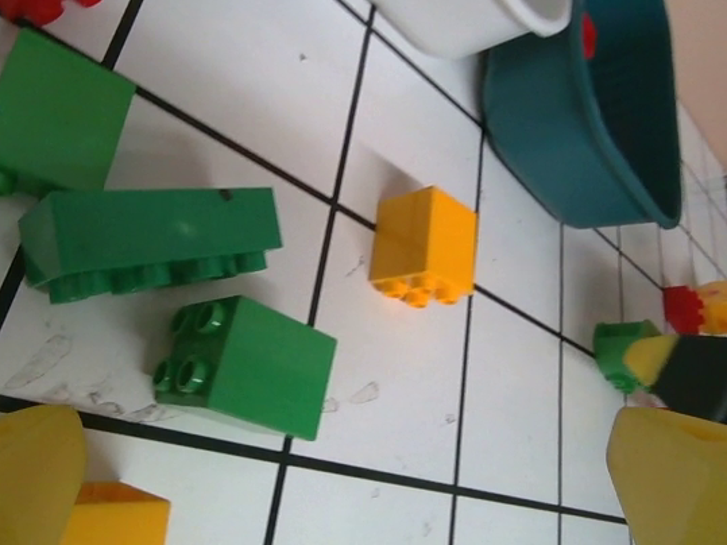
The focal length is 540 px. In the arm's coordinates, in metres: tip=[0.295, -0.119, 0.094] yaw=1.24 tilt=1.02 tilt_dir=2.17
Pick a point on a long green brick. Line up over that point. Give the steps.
Long green brick: at (149, 242)
Going straight down, the gripper lands at: (137, 417)
Gap right in the picture ≈ -0.016 m (measured in the arm's xy plane; from this camera angle, the point appears right of the landing spot)
Gap up in the picture ≈ 0.042 m
Picture right, in the arm's axes = (cos(yaw), sin(yaw)) = (cos(1.24), sin(1.24)) = (0.325, 0.946)
Picture up, in the arm's axes = (-sin(yaw), cos(yaw)) = (-0.946, 0.325)
Move = gap right × picture right + gap up × picture up = -0.016 × (0.325, 0.946) + 0.042 × (-0.946, 0.325) = (-0.045, -0.001) m
New position = tip + move = (0.295, -0.119) + (-0.045, -0.001) = (0.250, -0.120) m
Distance to move = √((-0.045)² + (-0.001)²) = 0.045 m
Already lined up (within 0.02 m)? 0.045 ≥ 0.02, so no
